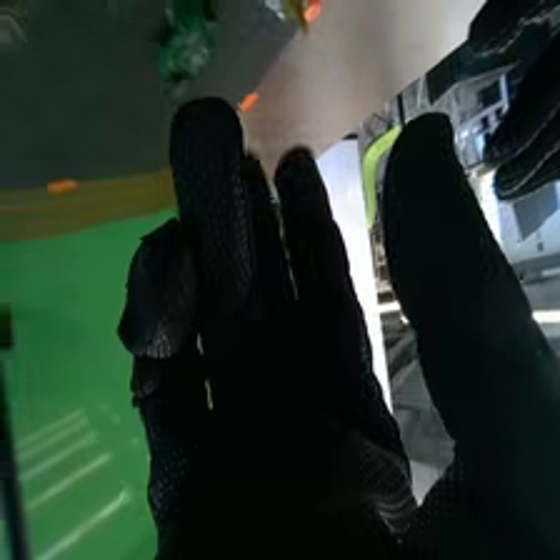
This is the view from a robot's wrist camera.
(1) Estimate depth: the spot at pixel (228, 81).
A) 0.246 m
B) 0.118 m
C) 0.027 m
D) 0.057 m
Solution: A
